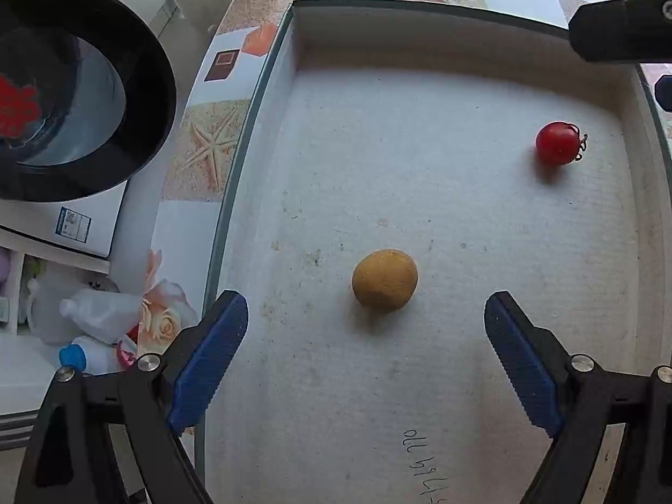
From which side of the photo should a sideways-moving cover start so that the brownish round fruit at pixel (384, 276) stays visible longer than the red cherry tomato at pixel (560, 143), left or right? right
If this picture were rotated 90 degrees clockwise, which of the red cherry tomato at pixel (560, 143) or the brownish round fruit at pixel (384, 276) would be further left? the brownish round fruit
